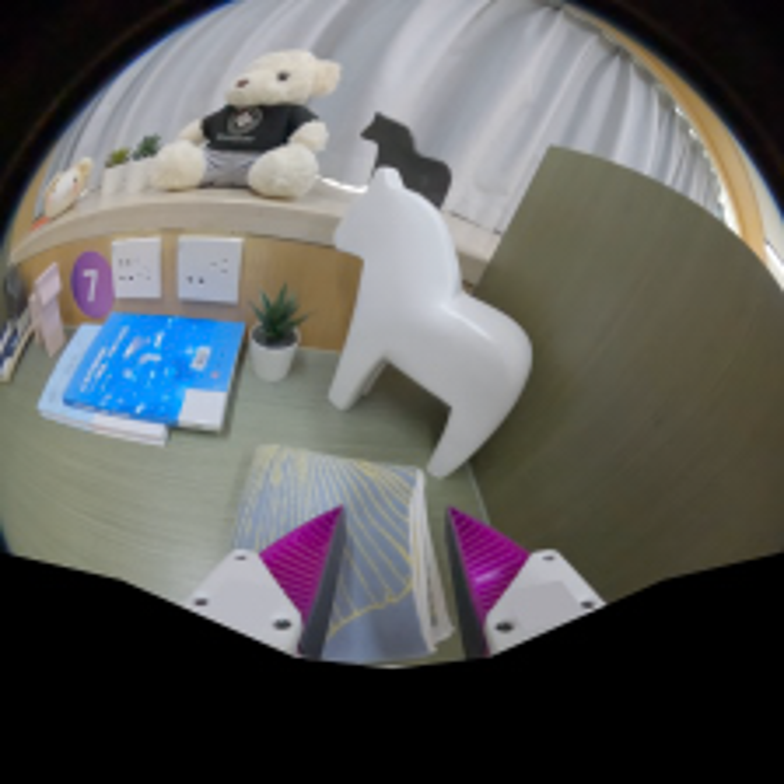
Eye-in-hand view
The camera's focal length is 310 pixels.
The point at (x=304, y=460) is 2.6 centimeters above the work surface.
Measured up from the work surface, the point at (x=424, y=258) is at 20.8 centimeters.
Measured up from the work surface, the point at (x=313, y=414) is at 0.0 centimeters.
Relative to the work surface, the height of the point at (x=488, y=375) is 15.4 centimeters.
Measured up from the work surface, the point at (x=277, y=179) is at 22.8 centimeters.
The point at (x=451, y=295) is 18.7 centimeters above the work surface.
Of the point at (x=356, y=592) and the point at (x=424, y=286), the point at (x=356, y=592) is lower.
